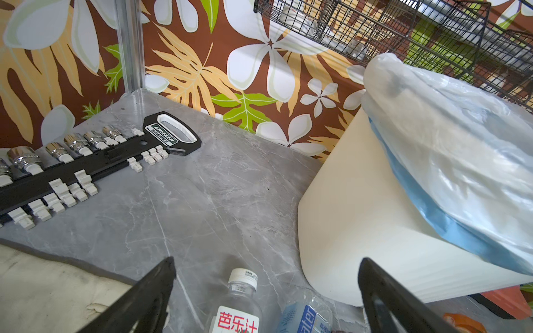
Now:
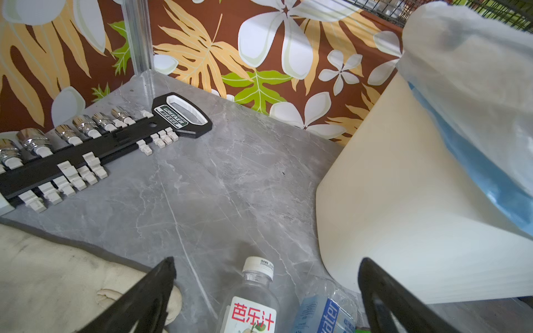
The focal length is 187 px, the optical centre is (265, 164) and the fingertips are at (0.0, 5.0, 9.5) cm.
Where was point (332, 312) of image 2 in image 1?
[309, 317]
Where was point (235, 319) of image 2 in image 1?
[221, 327]
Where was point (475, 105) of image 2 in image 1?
[408, 142]
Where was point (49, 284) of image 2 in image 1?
[39, 300]
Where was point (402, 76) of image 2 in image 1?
[364, 110]
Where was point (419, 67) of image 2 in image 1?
[374, 106]
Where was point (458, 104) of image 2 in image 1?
[398, 140]
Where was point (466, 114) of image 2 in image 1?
[403, 148]
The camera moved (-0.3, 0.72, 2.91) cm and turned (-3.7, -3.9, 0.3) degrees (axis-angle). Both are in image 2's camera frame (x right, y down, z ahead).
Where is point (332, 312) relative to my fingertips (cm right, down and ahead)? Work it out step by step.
In image 1: (309, 317)
Lens distortion: small
Without the rotation = (309, 317) rotated by (3.7, 3.9, -0.3) degrees = (321, 300)
Shift in y = 300 − 312 = -12 px
Pixels from centre = 300 − 164 = 136 px
Depth = (focal length × move down − pixels from centre × move ahead) ÷ shift = (187 × 0.72 − 136 × 2.91) ÷ (-12) = (134.64 − 395.76) ÷ (-12) = -261.12 ÷ (-12) = 21.8 cm
Right of the camera ≈ 7.8 cm
Down from the camera ≈ 16.2 cm
From the fingertips = (right, down, depth) − fingertips = (7.8, 16.2, 21.8) − (0.0, 5.0, 9.5) = (7.8, 11.2, 12.3) cm
If I closed now, would that point be between the fingertips? no
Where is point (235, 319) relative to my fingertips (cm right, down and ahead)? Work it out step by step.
In image 1: (221, 327)
Lens distortion: small
Without the rotation = (221, 327) rotated by (3.7, 3.9, -0.3) degrees = (237, 305)
Shift in y = 305 − 319 = -14 px
Pixels from centre = 305 − 164 = 141 px
Depth = (focal length × move down − pixels from centre × move ahead) ÷ shift = (187 × 0.72 − 141 × 2.91) ÷ (-14) = (134.64 − 410.31) ÷ (-14) = -275.67 ÷ (-14) = 19.7 cm
Right of the camera ≈ -3.1 cm
Down from the camera ≈ 15.4 cm
From the fingertips = (right, down, depth) − fingertips = (-3.1, 15.4, 19.7) − (0.0, 5.0, 9.5) = (-3.1, 10.4, 10.2) cm
If I closed now, would that point be between the fingertips? no
